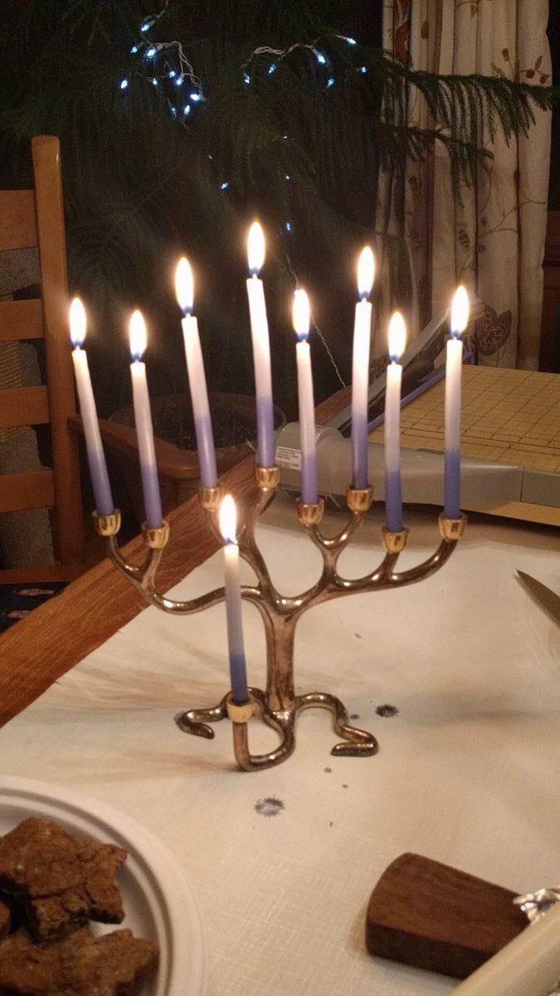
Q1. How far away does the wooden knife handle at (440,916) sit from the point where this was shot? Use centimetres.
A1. 66.2 centimetres

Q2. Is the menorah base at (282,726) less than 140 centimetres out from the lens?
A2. yes

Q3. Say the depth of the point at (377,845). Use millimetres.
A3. 730 millimetres

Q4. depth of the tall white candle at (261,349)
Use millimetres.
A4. 746 millimetres

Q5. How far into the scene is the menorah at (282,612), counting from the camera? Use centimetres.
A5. 78.9 centimetres

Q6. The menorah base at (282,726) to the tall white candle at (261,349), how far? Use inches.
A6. 7.9 inches

